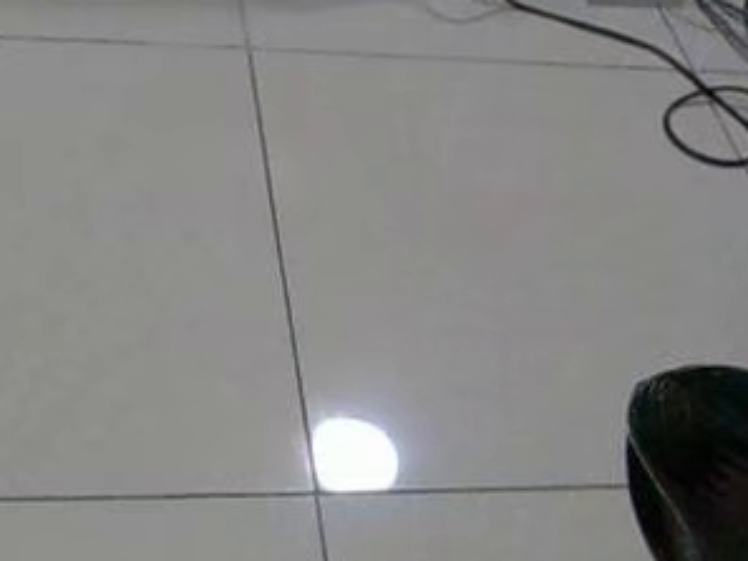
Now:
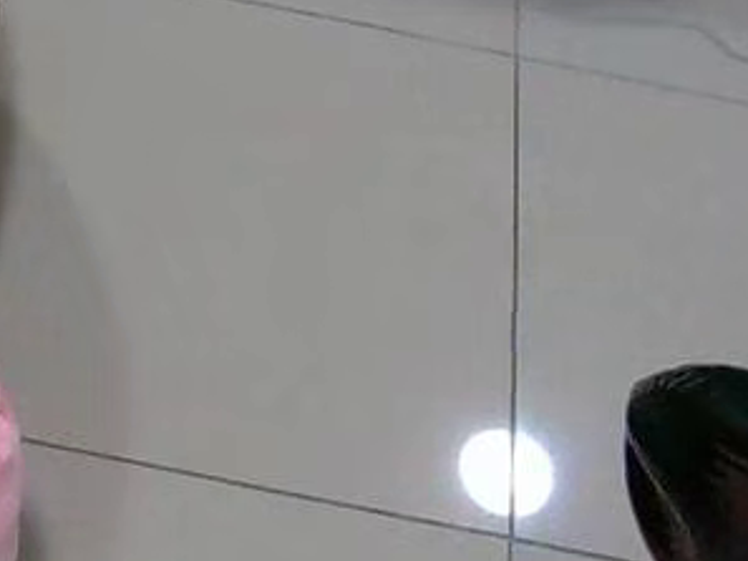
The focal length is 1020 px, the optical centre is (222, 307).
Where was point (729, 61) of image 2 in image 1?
[439, 24]
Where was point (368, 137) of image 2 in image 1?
[118, 145]
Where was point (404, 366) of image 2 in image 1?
[185, 353]
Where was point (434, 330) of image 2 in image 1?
[209, 314]
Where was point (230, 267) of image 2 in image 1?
[0, 292]
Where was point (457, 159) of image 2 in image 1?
[205, 152]
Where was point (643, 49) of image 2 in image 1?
[362, 24]
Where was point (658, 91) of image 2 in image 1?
[381, 61]
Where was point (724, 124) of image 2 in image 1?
[444, 81]
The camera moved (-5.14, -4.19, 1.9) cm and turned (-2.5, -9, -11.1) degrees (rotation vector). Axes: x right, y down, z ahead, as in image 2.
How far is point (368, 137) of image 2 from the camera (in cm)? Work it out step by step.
Match in image 1: (118, 145)
Lens distortion: small
Corrected for the turn = (118, 145) rotated by (2.5, 9, 11.1) degrees = (315, 98)
Disparity in x = 315 - 368 = -53 px
Pixels from centre = 315 - 222 = 93 px
Depth = (focal length × move right - pixels from centre × move ahead) / disparity = (1020 × (-5.14) - 93 × 1.9) / (-53) = (-5242.8 - 176.7) / (-53) = -5419.5 / (-53) = 102.3 cm
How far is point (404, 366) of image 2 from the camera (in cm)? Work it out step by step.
Match in image 1: (185, 353)
Lens distortion: small
Corrected for the turn = (185, 353) rotated by (2.5, 9, 11.1) degrees = (341, 316)
Disparity in x = 341 - 404 = -63 px
Pixels from centre = 341 - 222 = 119 px
Depth = (focal length × move right - pixels from centre × move ahead) / disparity = (1020 × (-5.14) - 119 × 1.9) / (-63) = (-5242.8 - 226.1) / (-63) = -5468.9 / (-63) = 86.8 cm
